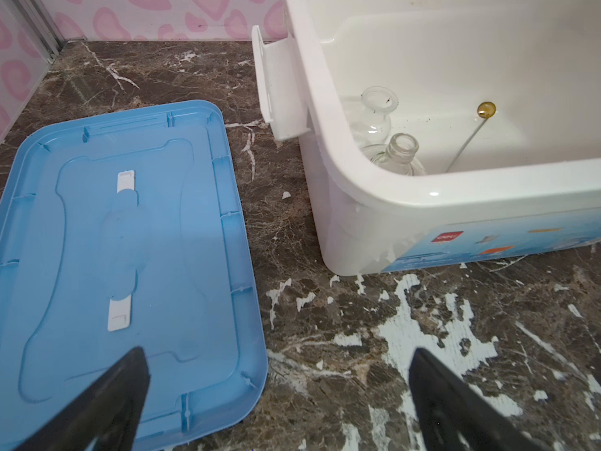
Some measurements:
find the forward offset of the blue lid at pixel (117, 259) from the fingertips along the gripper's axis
Approximately 6.3 in.
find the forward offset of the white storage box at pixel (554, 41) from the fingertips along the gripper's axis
Approximately 11.4 in.
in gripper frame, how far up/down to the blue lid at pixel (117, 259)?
Down by 3.0 in.
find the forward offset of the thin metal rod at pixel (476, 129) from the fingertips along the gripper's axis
Approximately 11.3 in.
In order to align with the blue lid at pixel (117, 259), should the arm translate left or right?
Left.
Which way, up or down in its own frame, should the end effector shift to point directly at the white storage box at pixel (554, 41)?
Up.
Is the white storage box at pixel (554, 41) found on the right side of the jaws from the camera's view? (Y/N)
Y.
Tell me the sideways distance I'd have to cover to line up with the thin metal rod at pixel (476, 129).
Right by 10.3 in.
